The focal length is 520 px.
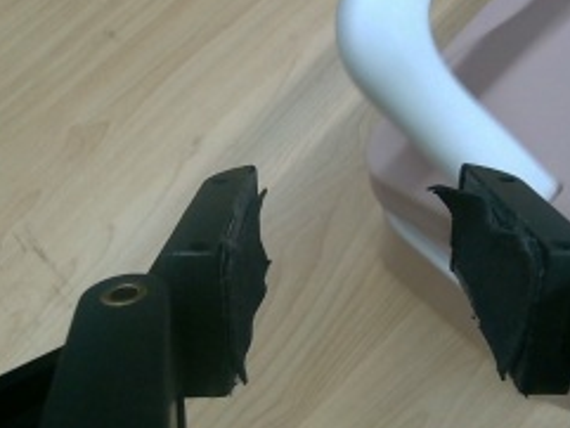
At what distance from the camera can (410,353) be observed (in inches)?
12.15

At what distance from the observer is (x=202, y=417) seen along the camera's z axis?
31.8cm

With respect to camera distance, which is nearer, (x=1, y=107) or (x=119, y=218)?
(x=119, y=218)

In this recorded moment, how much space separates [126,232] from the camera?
35.5 cm

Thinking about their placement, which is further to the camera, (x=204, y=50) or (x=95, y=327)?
(x=204, y=50)

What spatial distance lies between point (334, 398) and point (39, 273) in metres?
0.21

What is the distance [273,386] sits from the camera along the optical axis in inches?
12.45

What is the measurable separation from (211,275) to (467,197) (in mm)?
56

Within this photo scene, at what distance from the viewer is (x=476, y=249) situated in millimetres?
99

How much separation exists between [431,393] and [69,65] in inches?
13.51

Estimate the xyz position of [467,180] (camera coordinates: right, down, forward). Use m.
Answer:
(0.040, -0.007, 0.111)

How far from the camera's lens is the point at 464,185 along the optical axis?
0.373ft

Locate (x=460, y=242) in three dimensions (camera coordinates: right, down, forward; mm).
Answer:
(39, 6, 112)

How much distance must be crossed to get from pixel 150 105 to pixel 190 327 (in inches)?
12.54

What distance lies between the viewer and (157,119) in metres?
0.37

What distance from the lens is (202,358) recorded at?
0.279ft

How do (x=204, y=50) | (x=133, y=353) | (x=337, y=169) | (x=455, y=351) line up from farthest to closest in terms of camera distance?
(x=204, y=50) > (x=337, y=169) > (x=455, y=351) > (x=133, y=353)

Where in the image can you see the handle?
(403, 53)
